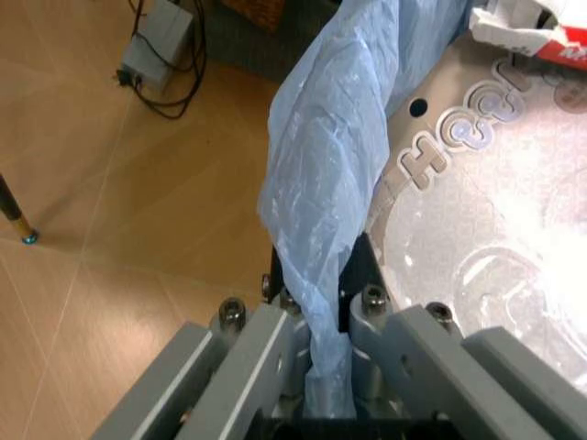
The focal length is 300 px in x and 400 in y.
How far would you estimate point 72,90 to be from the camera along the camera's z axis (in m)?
0.91

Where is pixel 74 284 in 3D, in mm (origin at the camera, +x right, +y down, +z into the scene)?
(-570, 124, 776)

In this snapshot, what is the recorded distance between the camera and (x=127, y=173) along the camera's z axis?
0.89 m

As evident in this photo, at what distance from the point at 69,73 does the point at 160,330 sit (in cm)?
67.5

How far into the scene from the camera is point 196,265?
86.4cm

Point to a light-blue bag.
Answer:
(335, 137)

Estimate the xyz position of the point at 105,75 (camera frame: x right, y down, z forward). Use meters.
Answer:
(-0.602, -0.352, 0.951)

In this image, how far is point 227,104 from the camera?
103.0 cm

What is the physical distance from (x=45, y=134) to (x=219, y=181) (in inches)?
19.85

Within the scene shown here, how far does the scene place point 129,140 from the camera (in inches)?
36.02

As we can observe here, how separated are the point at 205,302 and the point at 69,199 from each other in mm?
438

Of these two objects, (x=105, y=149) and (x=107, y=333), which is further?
(x=105, y=149)

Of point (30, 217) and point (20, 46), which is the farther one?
point (20, 46)

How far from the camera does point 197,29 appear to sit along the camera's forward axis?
106.7 cm

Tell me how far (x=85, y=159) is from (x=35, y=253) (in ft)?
0.75

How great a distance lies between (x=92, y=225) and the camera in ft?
2.71

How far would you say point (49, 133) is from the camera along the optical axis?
0.86m

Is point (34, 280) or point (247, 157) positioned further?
point (247, 157)
